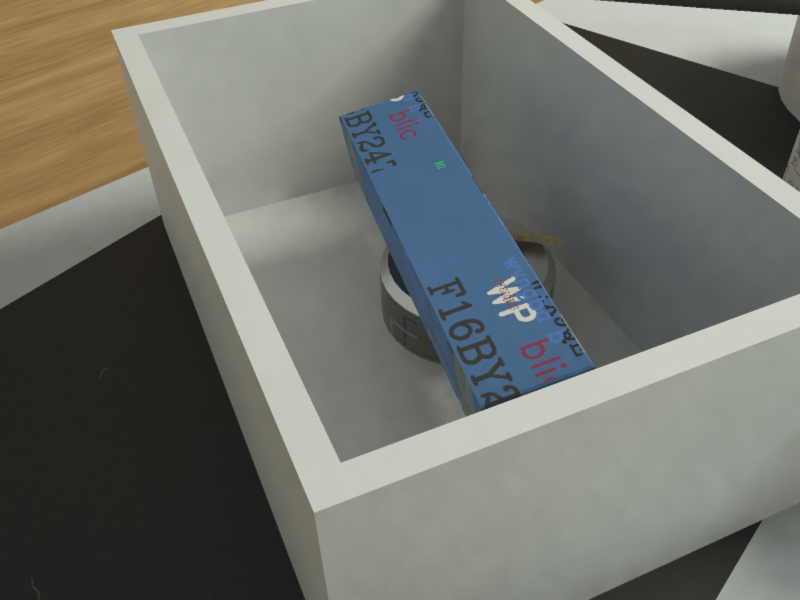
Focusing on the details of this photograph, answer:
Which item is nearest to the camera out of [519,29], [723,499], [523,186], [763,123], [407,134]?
[723,499]

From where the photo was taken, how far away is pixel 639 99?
341mm

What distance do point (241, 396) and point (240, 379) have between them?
22mm

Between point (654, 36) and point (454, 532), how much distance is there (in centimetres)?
53.6

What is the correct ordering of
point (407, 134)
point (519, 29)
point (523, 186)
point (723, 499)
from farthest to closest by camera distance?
point (523, 186)
point (519, 29)
point (407, 134)
point (723, 499)

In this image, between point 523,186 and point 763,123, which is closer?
point 523,186

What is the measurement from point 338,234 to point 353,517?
0.28m

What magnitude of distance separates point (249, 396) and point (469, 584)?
0.307 feet

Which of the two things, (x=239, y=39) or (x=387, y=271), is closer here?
(x=387, y=271)

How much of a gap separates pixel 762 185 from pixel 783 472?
0.11 m

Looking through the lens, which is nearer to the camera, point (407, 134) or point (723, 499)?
point (723, 499)

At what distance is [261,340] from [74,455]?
16.7 centimetres

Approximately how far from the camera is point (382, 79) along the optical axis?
0.47m

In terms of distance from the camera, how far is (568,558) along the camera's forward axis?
27.6 cm

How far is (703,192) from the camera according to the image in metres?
0.32

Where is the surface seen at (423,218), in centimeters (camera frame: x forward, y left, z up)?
(34.4, -1.0, 3.4)

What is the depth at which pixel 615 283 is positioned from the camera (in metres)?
0.40

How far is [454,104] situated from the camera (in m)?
0.50

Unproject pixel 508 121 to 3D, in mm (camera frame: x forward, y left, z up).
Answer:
(453, -60, 99)

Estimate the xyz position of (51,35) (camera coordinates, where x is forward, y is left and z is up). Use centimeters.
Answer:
(76.2, 32.3, 24.5)

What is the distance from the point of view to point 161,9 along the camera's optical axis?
0.82 m

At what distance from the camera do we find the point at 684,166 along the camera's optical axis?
0.33 meters

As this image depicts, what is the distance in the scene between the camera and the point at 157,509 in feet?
1.12
